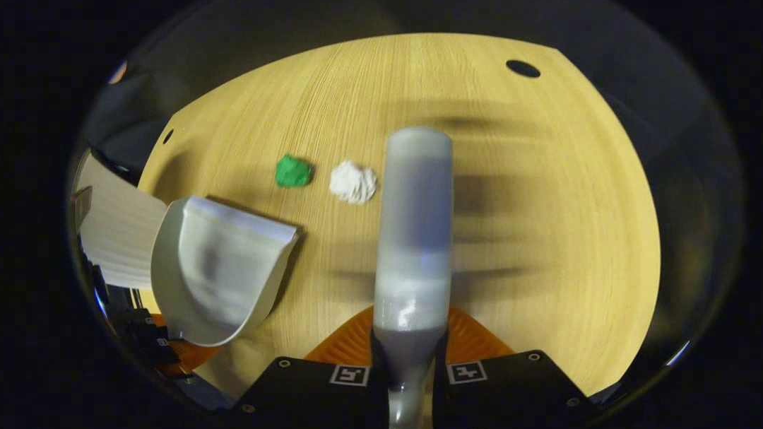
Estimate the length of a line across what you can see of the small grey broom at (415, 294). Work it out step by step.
Real size ≈ 3.3 cm
Opposite edges: (375, 292), (449, 296)
Size in pixels = √((449 - 375)² + (296 - 292)²) = 74 px
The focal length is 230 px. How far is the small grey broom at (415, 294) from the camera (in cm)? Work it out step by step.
Distance from the camera = focal length · real size / size in pixels = 230 · 3.3 / 74 = 10.3 cm
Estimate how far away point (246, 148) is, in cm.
21.9
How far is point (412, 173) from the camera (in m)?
0.10
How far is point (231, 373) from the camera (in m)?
0.17
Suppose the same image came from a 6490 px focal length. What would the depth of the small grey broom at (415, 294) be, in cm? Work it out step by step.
Distance from the camera = focal length · real size / size in pixels = 6490 · 3.3 / 74 = 289.4 cm
